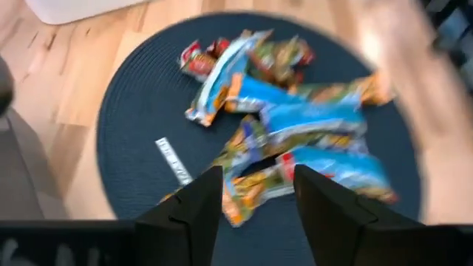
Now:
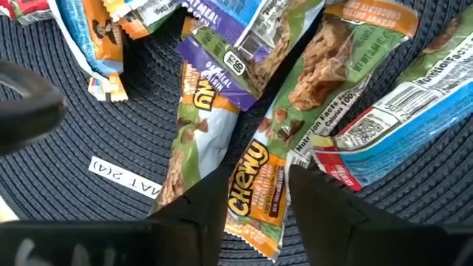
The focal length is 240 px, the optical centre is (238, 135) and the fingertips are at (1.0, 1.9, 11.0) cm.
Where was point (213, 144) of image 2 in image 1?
[237, 167]
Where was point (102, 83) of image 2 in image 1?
[197, 113]
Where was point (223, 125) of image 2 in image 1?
[244, 163]
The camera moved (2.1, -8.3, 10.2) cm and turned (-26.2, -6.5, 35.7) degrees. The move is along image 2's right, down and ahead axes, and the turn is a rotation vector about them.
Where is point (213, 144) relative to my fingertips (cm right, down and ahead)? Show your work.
Same point in image 1: (237, 167)
Lens distortion: small
Corrected for the turn = (237, 167) rotated by (26.2, 6.5, -35.7) degrees = (249, 47)
Disparity in y = 47 − 144 = -97 px
Pixels from centre = 47 − 135 = -88 px
Depth = (focal length × move down − pixels from centre × move ahead) ÷ disparity = (240 × (-8.3) − (-88) × 10.2) ÷ (-97) = (-1992 − (-897.6)) ÷ (-97) = -1094.4 ÷ (-97) = 11.3 cm
Right of the camera = (x − centre x) × depth ÷ focal length = (213 − 238) × 11.3 ÷ 240 = -1.2 cm
Down from the camera = (y − centre y) × depth ÷ focal length = (144 − 135) × 11.3 ÷ 240 = 0.4 cm
Offset = (right, down, depth) − fingertips = (-1.2, 0.4, 11.3) − (1.0, 1.9, 11.0) = (-2.2, -1.5, 0.3) cm
Between the fingers? maybe
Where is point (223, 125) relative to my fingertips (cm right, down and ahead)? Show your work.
Same point in image 1: (244, 163)
Lens distortion: small
Corrected for the turn = (244, 163) rotated by (26.2, 6.5, -35.7) degrees = (252, 38)
Disparity in y = 38 − 125 = -87 px
Pixels from centre = 38 − 135 = -97 px
Depth = (focal length × move down − pixels from centre × move ahead) ÷ disparity = (240 × (-8.3) − (-97) × 10.2) ÷ (-87) = (-1992 − (-989.4)) ÷ (-87) = -1002.6 ÷ (-87) = 11.5 cm
Right of the camera = (x − centre x) × depth ÷ focal length = (223 − 238) × 11.5 ÷ 240 = -0.7 cm
Down from the camera = (y − centre y) × depth ÷ focal length = (125 − 135) × 11.5 ÷ 240 = -0.5 cm
Offset = (right, down, depth) − fingertips = (-0.7, -0.5, 11.5) − (1.0, 1.9, 11.0) = (-1.7, -2.4, 0.5) cm
Between the fingers? no
